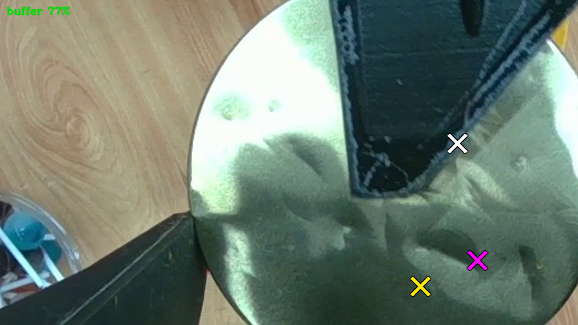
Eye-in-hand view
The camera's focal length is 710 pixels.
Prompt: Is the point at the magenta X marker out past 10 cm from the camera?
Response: Yep.

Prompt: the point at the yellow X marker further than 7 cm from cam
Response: Yep.

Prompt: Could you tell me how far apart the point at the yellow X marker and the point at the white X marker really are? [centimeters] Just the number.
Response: 2.9

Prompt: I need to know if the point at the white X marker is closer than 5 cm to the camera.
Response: Nope.

